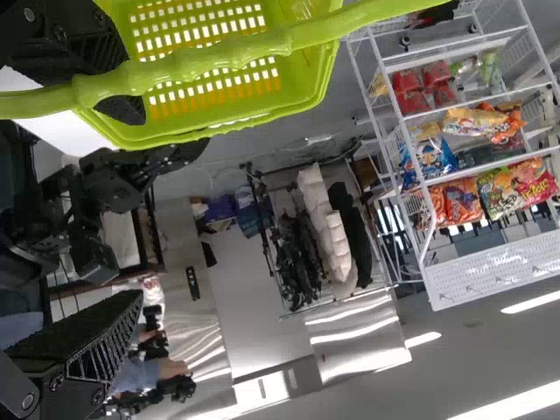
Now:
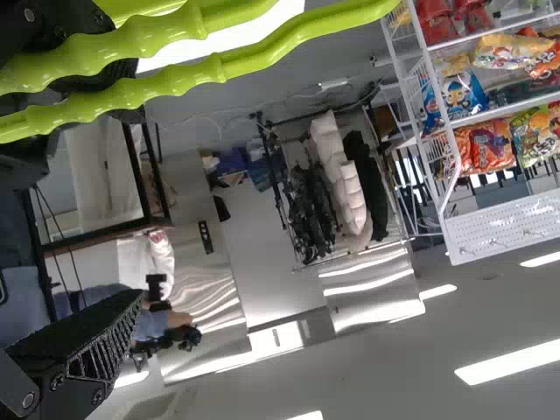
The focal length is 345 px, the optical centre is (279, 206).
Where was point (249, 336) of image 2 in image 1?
[235, 387]
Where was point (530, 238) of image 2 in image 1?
[502, 285]
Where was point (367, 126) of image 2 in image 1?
[351, 177]
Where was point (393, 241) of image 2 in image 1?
[377, 288]
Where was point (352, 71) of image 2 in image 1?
[335, 129]
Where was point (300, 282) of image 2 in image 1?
[286, 329]
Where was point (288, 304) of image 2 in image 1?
[274, 352]
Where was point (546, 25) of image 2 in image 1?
[500, 101]
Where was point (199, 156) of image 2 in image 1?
[188, 202]
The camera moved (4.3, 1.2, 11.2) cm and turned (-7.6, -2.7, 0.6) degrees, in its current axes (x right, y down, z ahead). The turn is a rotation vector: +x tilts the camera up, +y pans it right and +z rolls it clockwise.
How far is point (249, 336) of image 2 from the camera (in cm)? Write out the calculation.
Match in image 1: (235, 387)
Lens distortion: small
Without the rotation = (235, 387) rotated by (7.6, 2.7, -0.6) degrees = (255, 332)
Parallax in x = 255 - 249 = 6 px, too small to triangulate
Estimated depth ≈ 371.5 cm
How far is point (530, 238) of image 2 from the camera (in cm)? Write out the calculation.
Match in image 1: (502, 285)
Lens distortion: small
Without the rotation = (502, 285) rotated by (7.6, 2.7, -0.6) degrees = (521, 237)
Parallax in x = 521 - 530 = -9 px, too small to triangulate
Estimated depth ≈ 139.9 cm
